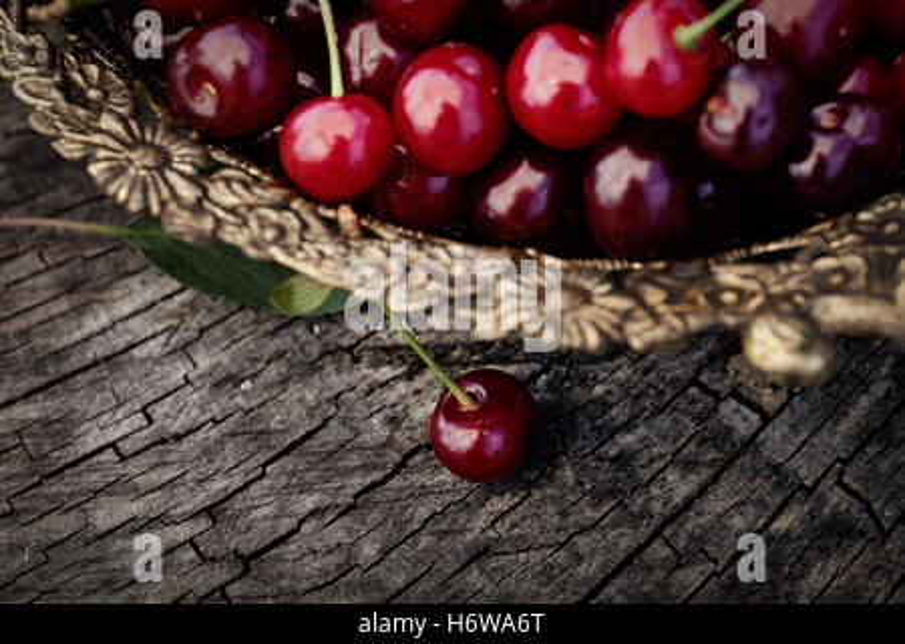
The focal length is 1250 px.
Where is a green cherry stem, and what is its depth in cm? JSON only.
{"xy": [429, 361], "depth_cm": 23.2}
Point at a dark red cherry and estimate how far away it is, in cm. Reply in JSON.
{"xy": [451, 109], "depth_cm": 21.1}
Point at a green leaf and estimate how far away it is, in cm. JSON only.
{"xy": [208, 264], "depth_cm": 24.3}
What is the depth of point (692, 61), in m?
0.201
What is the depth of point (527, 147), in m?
0.219
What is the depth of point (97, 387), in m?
0.270
